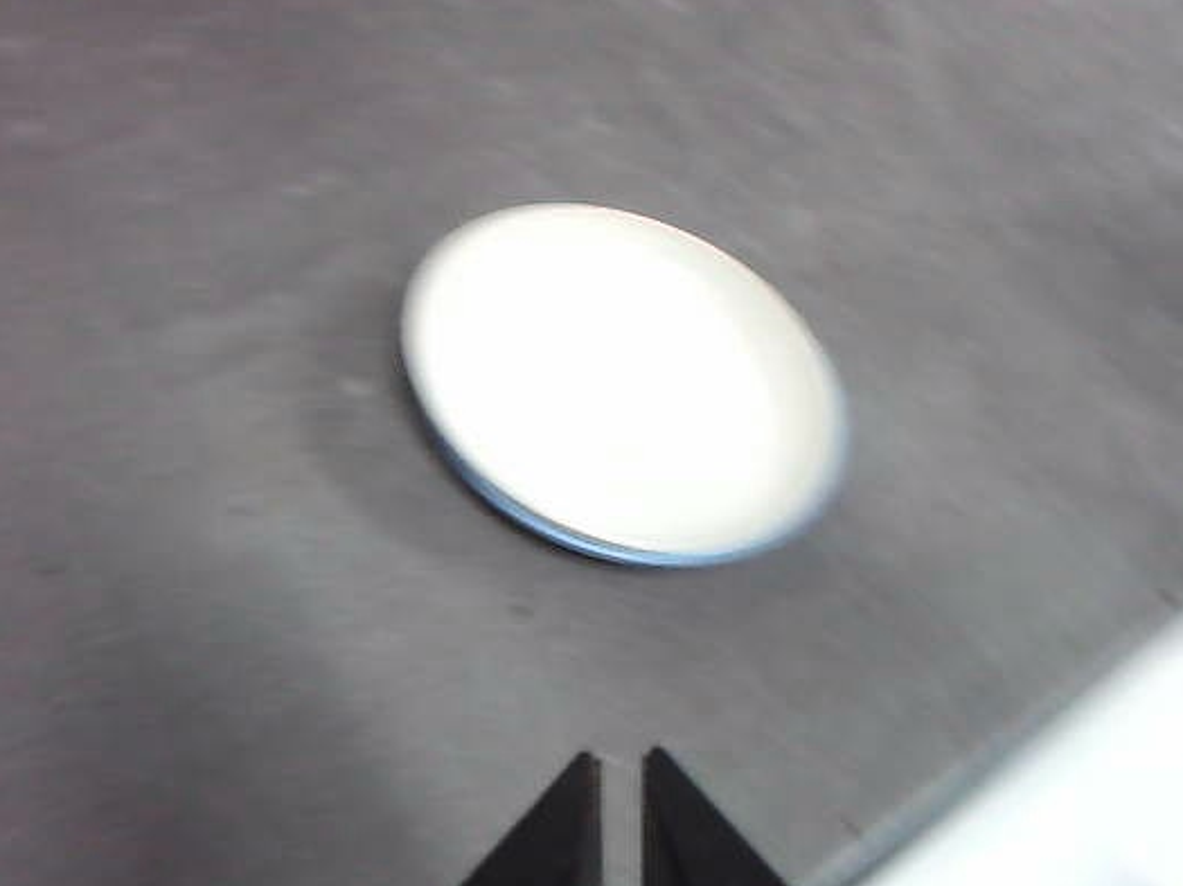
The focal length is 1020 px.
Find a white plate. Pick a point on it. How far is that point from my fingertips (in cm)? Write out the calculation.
Where the fingertips would meet: at (631, 780), depth ≈ 12.3 cm
White plate: at (618, 379), depth ≈ 49.6 cm
Forward = object depth - fingertip depth = 49.6 - 12.3 = 37.3 cm
Right of the fingertips ≈ -0.3 cm
Down from the fingertips ≈ -10.5 cm
Total distance = √(forward² + right² + down²) = √(37.3² + (-0.3)² + (-10.5)²) = 38.8 cm
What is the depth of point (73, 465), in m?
0.424
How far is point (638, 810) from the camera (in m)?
0.391
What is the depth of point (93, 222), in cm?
49.8
